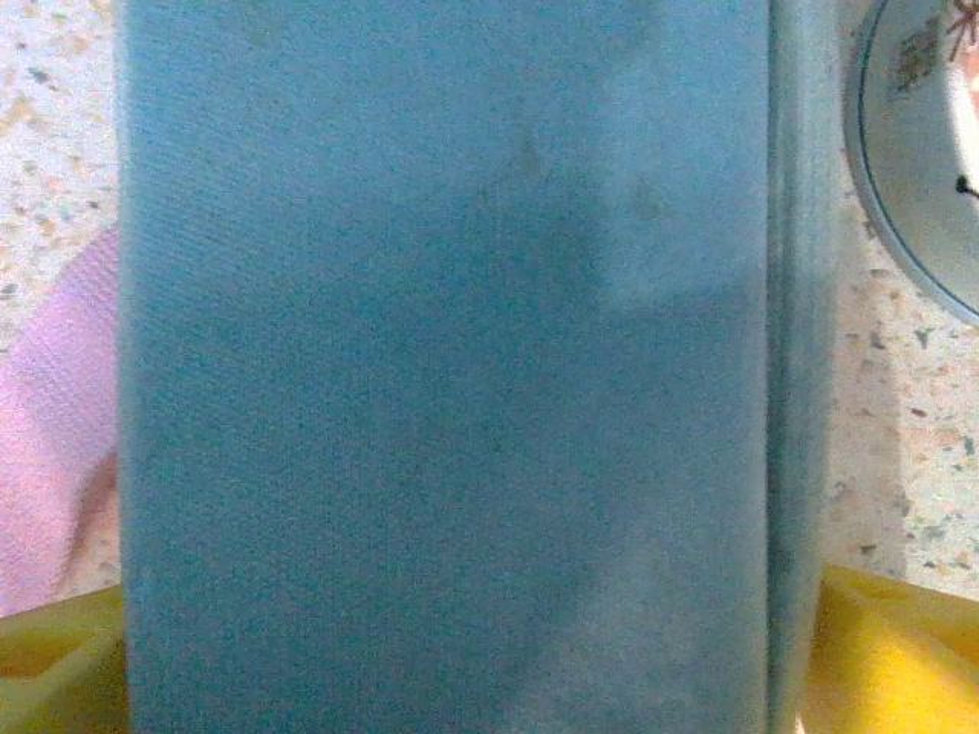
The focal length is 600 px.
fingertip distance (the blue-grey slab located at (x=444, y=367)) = 1.7 in
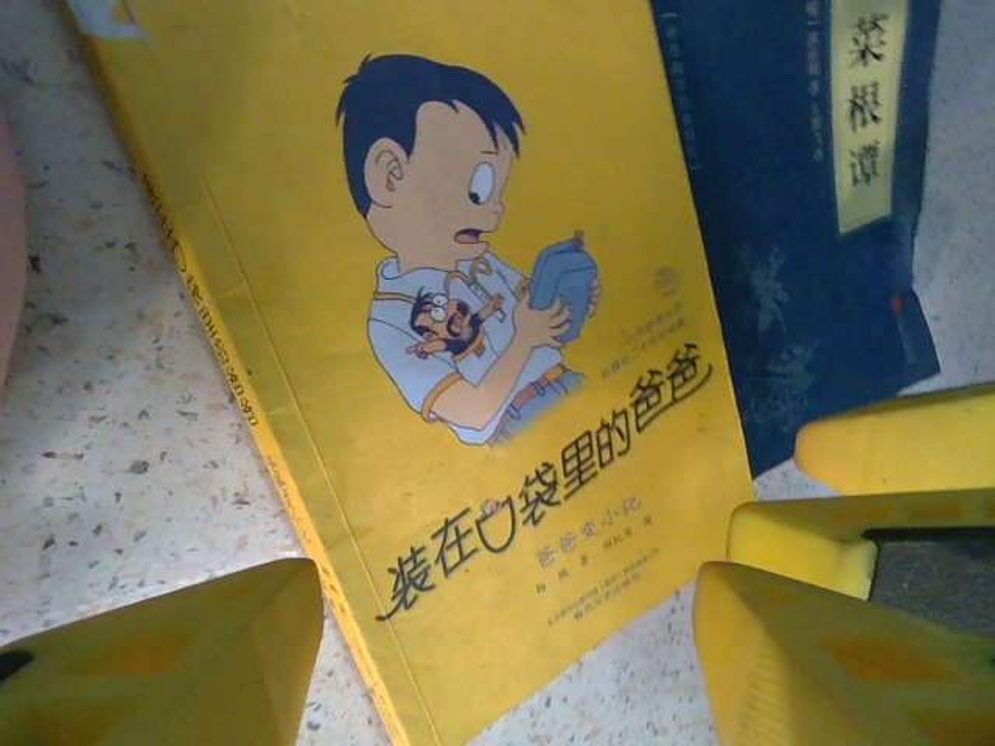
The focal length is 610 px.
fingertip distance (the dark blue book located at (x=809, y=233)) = 8.0 in
